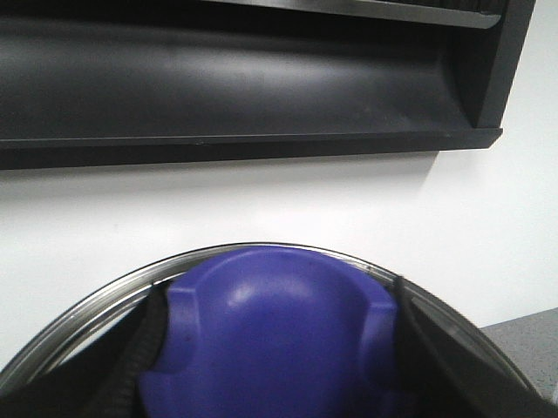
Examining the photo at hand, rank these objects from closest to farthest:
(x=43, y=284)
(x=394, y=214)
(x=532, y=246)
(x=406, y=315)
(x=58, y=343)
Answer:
(x=406, y=315) < (x=58, y=343) < (x=43, y=284) < (x=394, y=214) < (x=532, y=246)

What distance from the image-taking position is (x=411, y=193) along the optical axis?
0.53 m

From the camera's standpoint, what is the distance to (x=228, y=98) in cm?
36.6

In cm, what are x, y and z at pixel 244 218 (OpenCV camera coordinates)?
(-3.7, 3.0, 45.3)

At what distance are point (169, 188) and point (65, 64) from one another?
5.48 inches

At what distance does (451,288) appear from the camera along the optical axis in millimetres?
609

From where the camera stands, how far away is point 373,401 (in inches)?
3.49

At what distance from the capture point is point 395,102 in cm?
43.3

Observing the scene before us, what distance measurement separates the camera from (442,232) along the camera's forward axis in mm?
568

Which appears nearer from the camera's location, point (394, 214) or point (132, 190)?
point (132, 190)

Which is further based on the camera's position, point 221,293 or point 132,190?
point 132,190

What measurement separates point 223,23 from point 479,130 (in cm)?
27.9

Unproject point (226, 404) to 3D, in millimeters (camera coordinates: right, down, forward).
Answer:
(-11, 45, 89)

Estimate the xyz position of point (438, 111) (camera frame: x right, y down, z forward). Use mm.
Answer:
(165, -81, 449)

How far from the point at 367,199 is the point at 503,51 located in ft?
0.67

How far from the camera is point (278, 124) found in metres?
0.38

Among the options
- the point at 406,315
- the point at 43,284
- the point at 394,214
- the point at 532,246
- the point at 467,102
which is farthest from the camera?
the point at 532,246

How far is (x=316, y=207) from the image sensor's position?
484 millimetres

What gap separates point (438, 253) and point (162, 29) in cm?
44.0

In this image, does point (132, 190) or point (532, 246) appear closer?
point (132, 190)

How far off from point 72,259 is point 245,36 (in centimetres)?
25.6

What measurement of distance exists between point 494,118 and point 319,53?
0.20m

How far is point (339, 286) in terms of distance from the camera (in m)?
0.10
